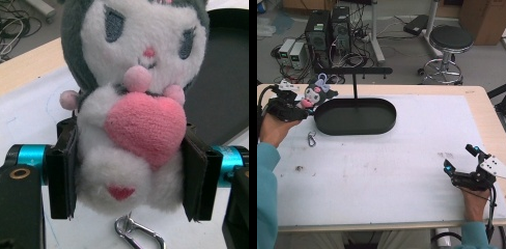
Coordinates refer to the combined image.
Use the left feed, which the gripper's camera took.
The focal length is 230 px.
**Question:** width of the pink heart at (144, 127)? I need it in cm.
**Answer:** 2.1 centimeters

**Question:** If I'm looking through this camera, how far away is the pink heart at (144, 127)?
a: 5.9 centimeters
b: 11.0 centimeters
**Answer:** a

